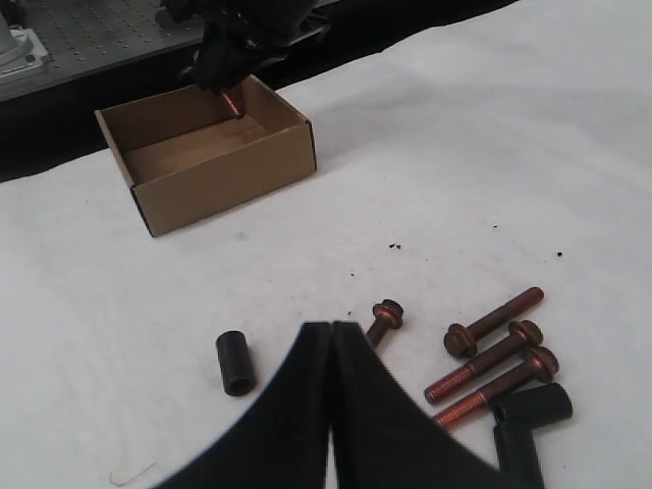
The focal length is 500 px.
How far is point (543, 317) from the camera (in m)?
0.30
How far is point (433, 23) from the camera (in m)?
0.71
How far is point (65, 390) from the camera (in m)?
0.29
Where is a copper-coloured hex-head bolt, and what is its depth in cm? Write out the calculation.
Location: (540, 366)
Endpoints: (450, 405), (555, 357)
Size in pixels = √((555 - 450)² + (405 - 357)²) = 115 px
Actual size ≈ 6.0 cm
Distance = focal length × actual size / size in pixels = 500 × 6.0 / 115 = 26.1 cm
